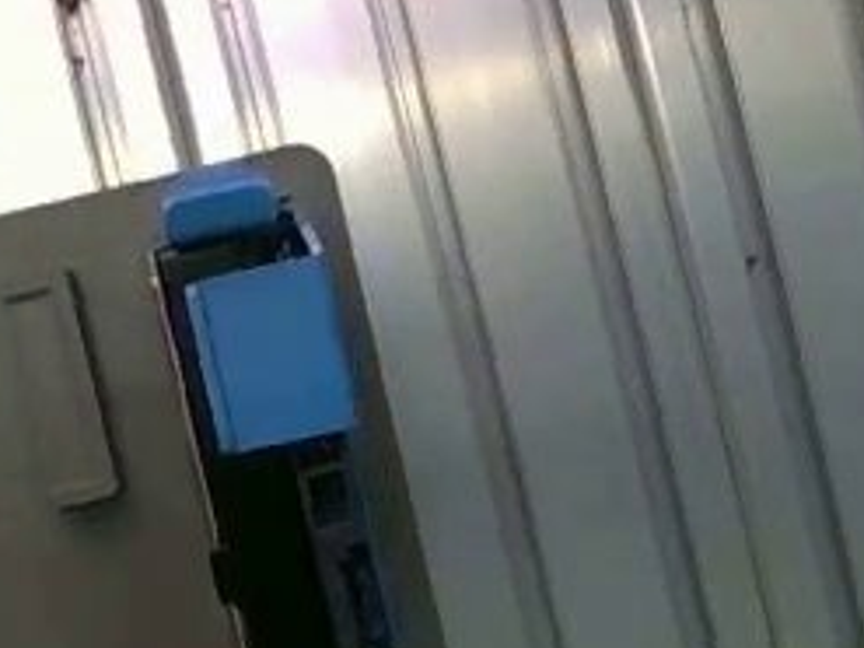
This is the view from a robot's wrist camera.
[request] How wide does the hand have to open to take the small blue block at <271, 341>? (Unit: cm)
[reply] roughly 2.1cm
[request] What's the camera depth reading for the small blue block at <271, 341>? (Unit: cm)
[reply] roughly 20.5cm
